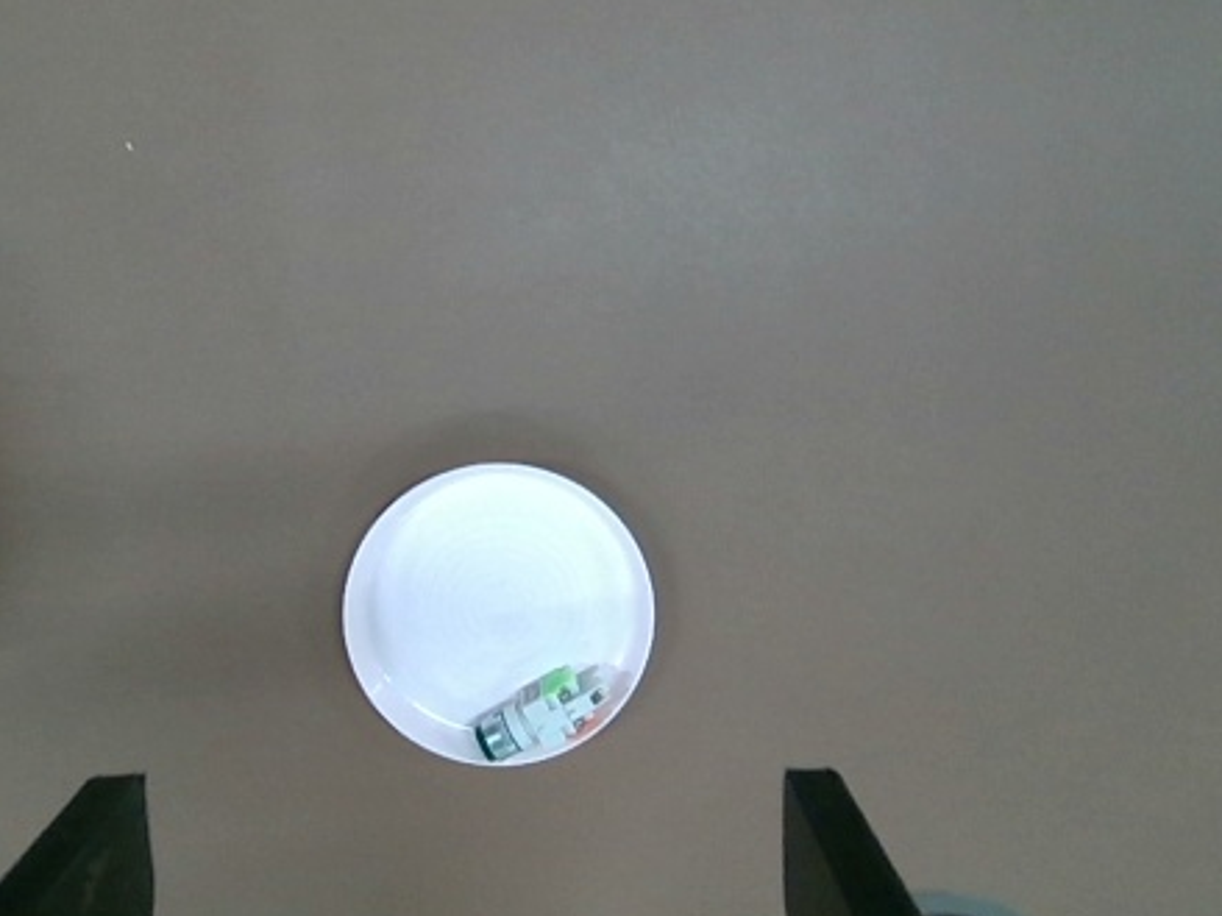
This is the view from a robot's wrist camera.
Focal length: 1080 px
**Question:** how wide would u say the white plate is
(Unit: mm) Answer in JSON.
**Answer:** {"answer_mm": 187}

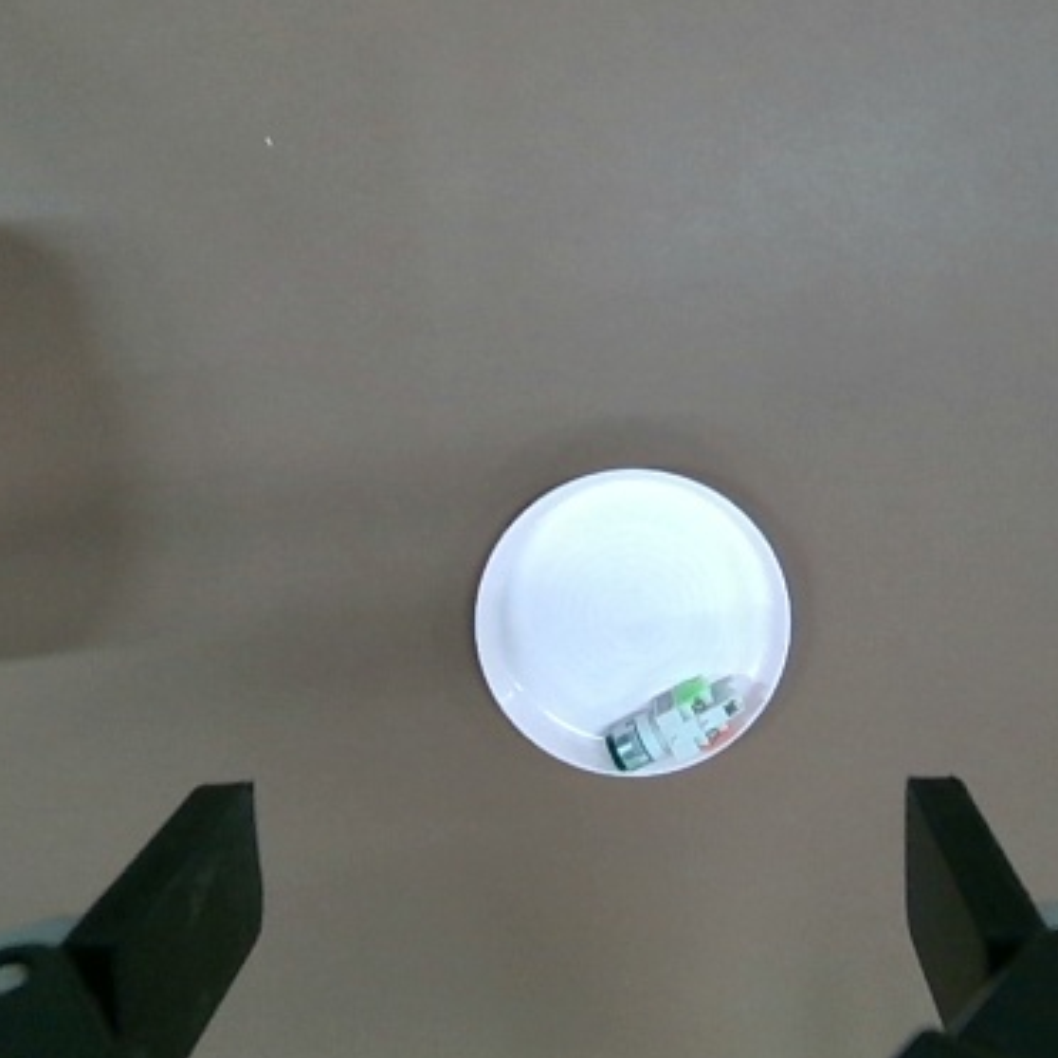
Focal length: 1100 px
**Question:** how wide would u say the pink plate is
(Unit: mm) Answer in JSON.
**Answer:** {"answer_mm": 187}

